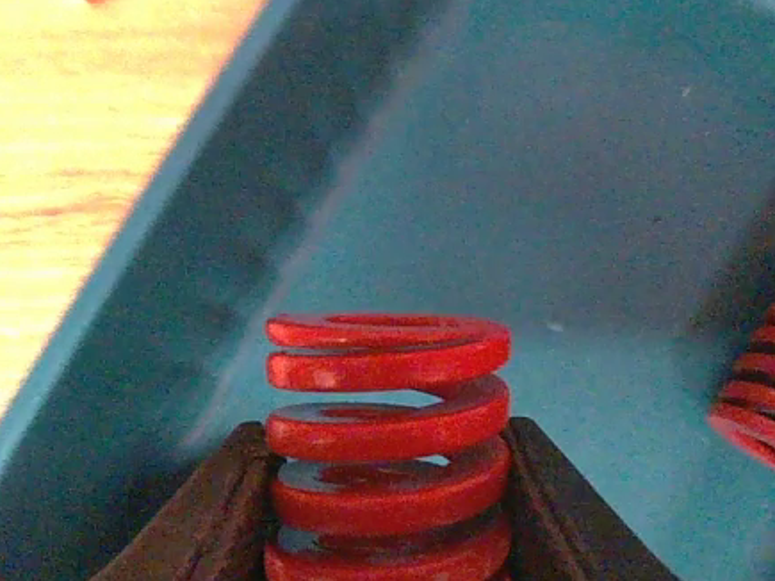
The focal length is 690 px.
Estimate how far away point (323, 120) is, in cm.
16.7
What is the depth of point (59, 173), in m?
0.197
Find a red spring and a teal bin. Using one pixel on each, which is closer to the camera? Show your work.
Red spring: pixel (387, 551), depth ≈ 7.5 cm
Teal bin: pixel (597, 47), depth ≈ 19.2 cm
Depths: 7.5 < 19.2
Closer: red spring
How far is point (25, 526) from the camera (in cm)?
12.3
